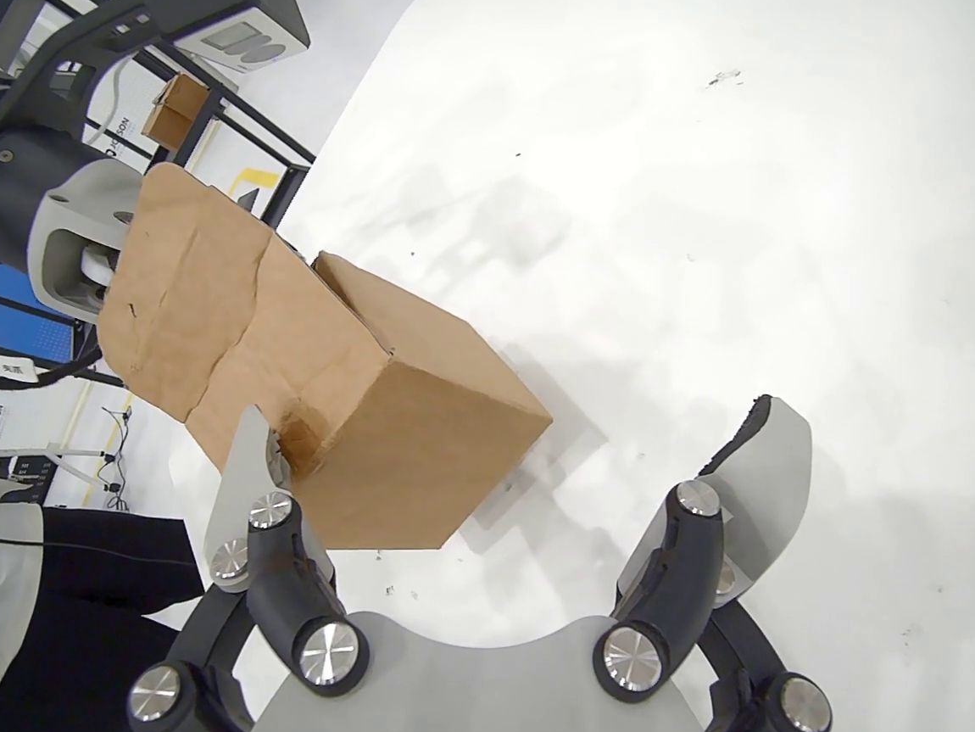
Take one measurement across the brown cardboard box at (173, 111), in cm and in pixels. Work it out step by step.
Actual size ≈ 16.7 cm
Edges: (157, 142), (191, 79)
Apparent size = √((191 - 157)² + (142 - 79)²) = 72 px
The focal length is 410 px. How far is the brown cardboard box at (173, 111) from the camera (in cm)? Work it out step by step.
Depth = focal length × actual size / apparent size = 410 × 16.7 / 72 = 95.1 cm
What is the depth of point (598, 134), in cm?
22.3
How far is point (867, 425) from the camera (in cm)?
12.5
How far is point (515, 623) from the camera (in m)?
0.17
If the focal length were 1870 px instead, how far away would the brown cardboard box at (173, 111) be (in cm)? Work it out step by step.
Depth = focal length × actual size / apparent size = 1870 × 16.7 / 72 = 433.7 cm
